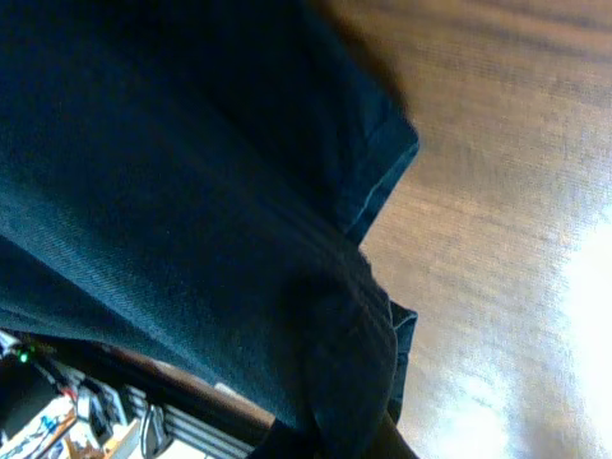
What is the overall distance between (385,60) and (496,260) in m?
0.099

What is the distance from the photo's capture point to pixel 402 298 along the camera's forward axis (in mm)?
215

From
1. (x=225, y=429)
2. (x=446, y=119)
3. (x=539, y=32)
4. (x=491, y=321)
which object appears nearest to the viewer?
(x=539, y=32)

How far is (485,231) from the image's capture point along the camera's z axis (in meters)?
0.176

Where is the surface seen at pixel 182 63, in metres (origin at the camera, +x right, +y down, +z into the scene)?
(-0.050, -0.069, 0.173)

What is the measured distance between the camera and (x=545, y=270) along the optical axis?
173 mm

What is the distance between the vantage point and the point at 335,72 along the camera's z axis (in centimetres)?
16.2

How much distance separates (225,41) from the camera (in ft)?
0.559

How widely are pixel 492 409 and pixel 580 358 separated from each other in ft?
0.208

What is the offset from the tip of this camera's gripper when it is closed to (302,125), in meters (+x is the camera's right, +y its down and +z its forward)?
(-0.007, -0.077, 0.075)

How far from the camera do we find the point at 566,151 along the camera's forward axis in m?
0.145

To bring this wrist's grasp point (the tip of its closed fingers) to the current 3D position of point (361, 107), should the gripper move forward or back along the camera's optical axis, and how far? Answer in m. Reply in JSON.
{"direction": "forward", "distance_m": 0.069}

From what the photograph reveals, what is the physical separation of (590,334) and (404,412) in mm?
128

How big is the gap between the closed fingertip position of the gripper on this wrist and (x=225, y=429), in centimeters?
30.3

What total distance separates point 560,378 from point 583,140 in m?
0.124

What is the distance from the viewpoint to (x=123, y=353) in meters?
0.386

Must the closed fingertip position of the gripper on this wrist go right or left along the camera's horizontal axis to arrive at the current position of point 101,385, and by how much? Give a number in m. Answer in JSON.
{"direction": "left", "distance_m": 0.187}

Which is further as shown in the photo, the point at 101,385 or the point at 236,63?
the point at 101,385

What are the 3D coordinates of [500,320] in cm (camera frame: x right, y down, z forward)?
(9.5, 4.5, 19.6)

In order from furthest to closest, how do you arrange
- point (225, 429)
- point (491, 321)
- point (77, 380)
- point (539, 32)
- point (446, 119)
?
point (77, 380) > point (225, 429) > point (491, 321) > point (446, 119) > point (539, 32)

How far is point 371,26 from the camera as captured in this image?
154 mm

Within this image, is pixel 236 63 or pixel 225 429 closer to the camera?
pixel 236 63

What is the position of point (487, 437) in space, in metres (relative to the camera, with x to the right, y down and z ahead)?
(0.110, 0.126, 0.242)

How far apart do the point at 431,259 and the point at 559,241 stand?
5.5 cm

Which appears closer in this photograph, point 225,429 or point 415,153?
point 415,153

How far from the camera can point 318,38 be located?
16.0 centimetres

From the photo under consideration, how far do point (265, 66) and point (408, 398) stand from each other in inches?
8.19
